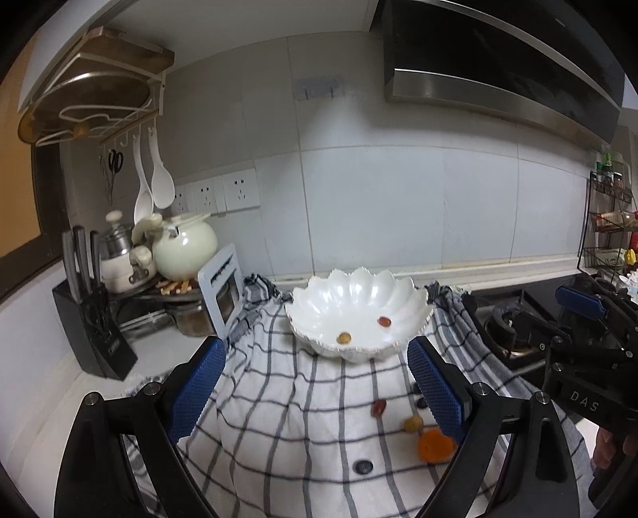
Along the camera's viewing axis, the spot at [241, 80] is 418mm out.
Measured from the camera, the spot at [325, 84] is 423mm away.
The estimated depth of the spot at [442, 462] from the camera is 204mm.
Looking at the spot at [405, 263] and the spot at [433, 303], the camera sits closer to the spot at [433, 303].
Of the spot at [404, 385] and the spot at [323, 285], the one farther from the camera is the spot at [323, 285].
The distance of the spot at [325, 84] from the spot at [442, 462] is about 695mm.
